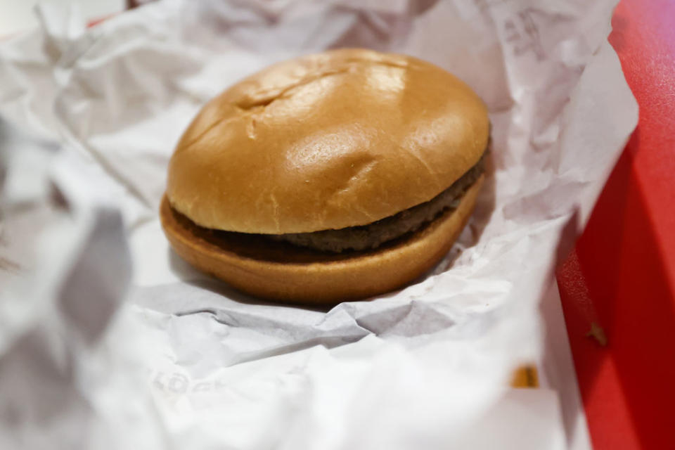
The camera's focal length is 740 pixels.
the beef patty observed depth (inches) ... 8.3
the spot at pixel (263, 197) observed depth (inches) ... 8.1
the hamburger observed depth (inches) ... 8.0
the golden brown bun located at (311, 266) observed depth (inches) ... 8.3
